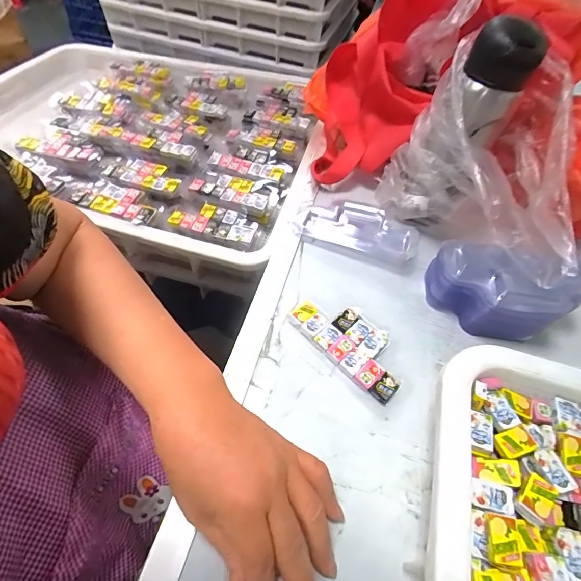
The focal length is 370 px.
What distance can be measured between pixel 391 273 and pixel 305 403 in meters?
0.179

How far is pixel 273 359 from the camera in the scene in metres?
0.339

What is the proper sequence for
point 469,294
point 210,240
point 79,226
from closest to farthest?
point 79,226 < point 469,294 < point 210,240

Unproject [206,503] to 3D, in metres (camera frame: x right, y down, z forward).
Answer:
(-0.049, 0.124, 0.215)

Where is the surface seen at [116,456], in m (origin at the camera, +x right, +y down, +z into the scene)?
(-0.143, 0.137, 0.306)

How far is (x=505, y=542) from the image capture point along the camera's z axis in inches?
8.28

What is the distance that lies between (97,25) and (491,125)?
2101 mm

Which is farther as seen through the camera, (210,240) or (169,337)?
(210,240)

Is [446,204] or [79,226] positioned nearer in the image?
[79,226]

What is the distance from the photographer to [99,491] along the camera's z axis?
0.980ft

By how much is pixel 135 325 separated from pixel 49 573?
0.169m

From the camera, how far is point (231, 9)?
84.9cm

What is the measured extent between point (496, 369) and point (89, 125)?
67.7 centimetres

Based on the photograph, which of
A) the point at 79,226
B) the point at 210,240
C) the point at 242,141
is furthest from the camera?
the point at 242,141

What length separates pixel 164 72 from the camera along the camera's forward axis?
0.737 metres

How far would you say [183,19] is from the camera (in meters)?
0.907

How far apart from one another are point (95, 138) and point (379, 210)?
46.9 cm

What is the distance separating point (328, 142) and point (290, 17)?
49.9cm

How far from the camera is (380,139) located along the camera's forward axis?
0.480 m

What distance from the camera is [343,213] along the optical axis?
0.453 metres

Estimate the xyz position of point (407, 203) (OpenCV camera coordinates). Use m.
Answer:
(0.134, -0.099, 0.421)

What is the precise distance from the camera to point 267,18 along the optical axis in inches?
32.74

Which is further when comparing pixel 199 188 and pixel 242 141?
pixel 242 141
